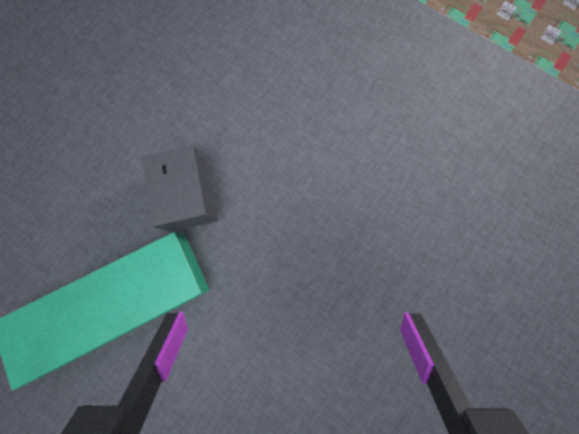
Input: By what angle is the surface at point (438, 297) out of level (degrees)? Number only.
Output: 0
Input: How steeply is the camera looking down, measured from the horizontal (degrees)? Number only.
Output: 80
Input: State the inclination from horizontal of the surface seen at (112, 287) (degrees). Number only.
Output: 0
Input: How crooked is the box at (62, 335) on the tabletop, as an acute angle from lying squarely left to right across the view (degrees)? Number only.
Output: 27
